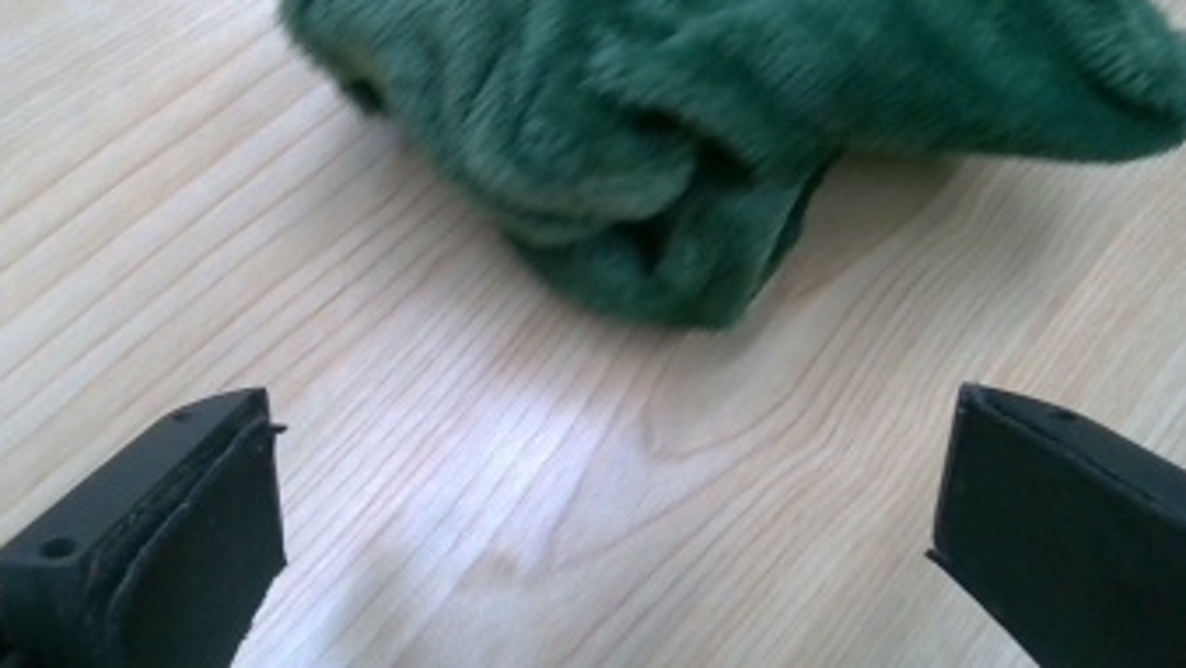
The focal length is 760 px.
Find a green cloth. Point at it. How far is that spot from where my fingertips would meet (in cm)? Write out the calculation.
Where the fingertips would meet: at (590, 428), depth ~ 11.4 cm
Green cloth: at (634, 96), depth ~ 11.4 cm
Ahead = object depth - fingertip depth = 11.4 - 11.4 = 0.0 cm
Right of the fingertips ~ 0.7 cm
Down from the fingertips ~ -5.0 cm
Distance = sqrt(ahead**2 + right**2 + down**2) = sqrt(0.0**2 + 0.7**2 + (-5.0)**2) = 5.0 cm
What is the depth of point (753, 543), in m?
0.133
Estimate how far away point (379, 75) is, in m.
0.124
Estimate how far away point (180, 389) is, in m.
0.143
